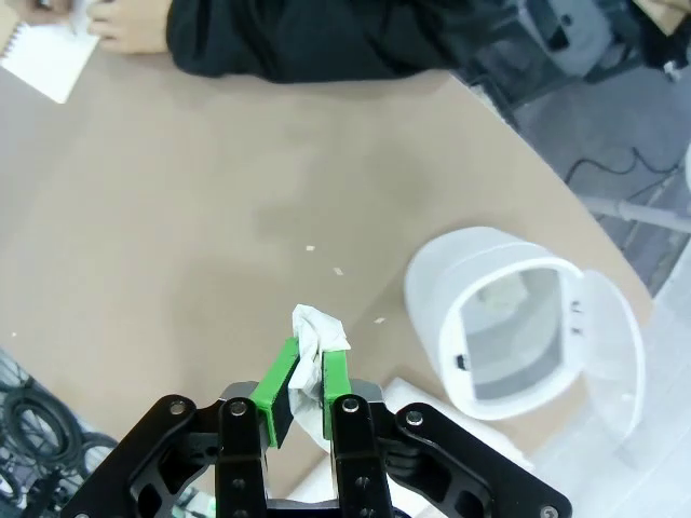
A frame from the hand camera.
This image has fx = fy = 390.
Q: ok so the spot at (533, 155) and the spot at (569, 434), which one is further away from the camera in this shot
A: The spot at (569, 434)
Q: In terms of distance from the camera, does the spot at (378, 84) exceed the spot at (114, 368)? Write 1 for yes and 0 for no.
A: 0
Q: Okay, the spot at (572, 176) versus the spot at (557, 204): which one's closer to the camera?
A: The spot at (557, 204)
